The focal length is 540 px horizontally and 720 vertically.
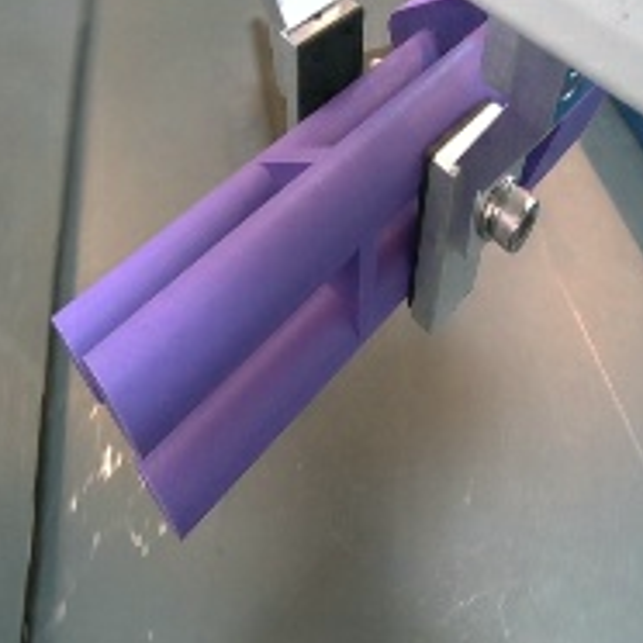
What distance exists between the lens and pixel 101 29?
40.8cm

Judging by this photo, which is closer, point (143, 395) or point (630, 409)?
point (143, 395)

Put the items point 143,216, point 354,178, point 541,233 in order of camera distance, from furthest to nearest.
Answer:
point 143,216, point 541,233, point 354,178

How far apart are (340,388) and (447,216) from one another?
0.455 feet

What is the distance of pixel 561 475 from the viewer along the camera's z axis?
8.62 inches

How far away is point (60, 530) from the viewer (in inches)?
8.86

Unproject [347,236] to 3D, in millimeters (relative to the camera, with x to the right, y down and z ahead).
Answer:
(5, -13, 109)

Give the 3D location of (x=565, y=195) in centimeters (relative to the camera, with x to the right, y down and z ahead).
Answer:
(13.5, -5.2, 29.5)

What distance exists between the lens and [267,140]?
33.4 cm

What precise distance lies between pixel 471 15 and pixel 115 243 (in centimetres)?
22.2

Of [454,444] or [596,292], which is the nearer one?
[454,444]

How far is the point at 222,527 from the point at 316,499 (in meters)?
0.039

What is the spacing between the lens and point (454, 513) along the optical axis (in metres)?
0.215

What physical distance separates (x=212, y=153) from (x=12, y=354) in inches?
5.61

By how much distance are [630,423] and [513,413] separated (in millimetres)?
50

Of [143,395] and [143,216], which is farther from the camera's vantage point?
[143,216]

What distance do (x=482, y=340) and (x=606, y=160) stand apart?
0.127 m

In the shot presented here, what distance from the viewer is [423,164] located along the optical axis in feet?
0.385

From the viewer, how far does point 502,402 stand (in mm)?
237

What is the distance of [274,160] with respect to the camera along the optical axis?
0.119 metres

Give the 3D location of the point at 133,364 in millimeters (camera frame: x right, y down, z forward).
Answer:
(-30, 5, 86)

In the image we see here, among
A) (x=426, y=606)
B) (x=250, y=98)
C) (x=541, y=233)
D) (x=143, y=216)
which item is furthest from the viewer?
(x=250, y=98)

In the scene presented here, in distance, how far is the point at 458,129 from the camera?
0.116m
